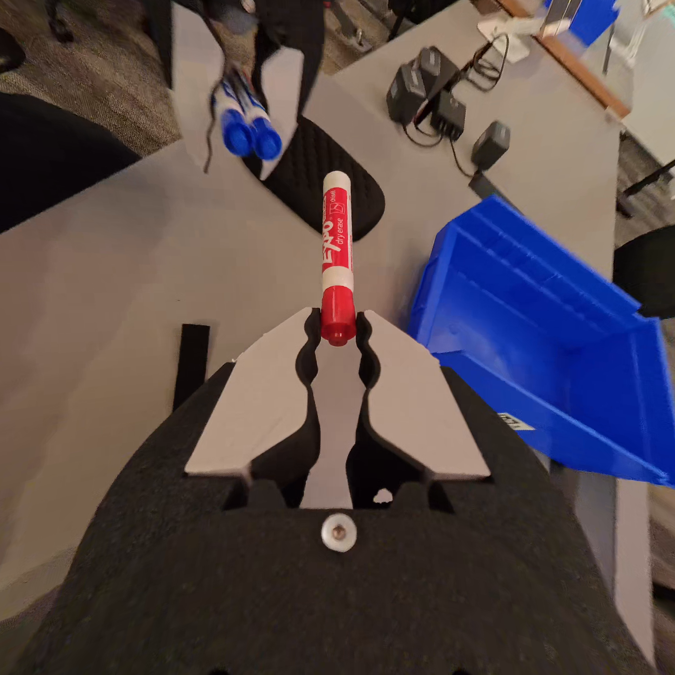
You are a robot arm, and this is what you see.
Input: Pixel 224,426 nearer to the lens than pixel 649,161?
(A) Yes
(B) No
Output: (A) Yes
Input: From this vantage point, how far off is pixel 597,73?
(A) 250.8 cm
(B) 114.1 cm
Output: (B) 114.1 cm
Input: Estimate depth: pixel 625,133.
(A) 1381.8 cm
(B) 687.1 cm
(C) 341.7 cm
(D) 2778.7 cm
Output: (C) 341.7 cm
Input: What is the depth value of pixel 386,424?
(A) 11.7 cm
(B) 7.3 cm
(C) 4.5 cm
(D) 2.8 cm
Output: (B) 7.3 cm
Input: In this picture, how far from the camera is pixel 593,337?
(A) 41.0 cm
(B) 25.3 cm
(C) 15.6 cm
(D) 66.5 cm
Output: (A) 41.0 cm
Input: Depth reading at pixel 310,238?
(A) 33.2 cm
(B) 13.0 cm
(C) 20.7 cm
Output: (A) 33.2 cm
